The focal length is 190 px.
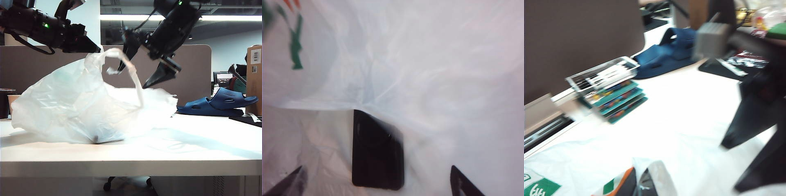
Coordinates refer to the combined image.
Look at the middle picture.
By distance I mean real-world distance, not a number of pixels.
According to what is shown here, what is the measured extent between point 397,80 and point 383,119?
56 millimetres

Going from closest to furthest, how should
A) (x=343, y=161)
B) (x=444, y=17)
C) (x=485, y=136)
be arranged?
1. (x=485, y=136)
2. (x=444, y=17)
3. (x=343, y=161)

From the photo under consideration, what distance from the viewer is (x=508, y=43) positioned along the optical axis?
19.8 cm

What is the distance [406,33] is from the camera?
0.247m

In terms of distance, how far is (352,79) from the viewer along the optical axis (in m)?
0.276

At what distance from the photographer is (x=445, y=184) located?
205 mm

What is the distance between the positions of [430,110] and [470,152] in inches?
2.48

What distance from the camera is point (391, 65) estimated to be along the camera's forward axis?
0.258m

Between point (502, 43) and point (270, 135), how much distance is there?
36.0cm

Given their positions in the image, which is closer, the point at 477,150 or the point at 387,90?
the point at 477,150

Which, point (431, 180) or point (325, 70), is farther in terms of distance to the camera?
point (325, 70)

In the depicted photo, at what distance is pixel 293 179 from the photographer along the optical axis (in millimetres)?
81

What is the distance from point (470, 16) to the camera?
220 millimetres

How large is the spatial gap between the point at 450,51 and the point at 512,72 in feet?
0.227

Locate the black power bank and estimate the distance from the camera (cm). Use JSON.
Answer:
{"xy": [377, 153], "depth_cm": 23.3}

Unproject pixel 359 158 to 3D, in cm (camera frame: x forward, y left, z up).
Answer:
(24.2, 4.6, -8.0)

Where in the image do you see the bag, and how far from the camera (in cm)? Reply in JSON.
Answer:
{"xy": [426, 73], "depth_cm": 23.5}

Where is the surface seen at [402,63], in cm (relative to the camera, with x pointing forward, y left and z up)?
(25.1, -1.0, 4.6)

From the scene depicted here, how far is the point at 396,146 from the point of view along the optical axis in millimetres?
229
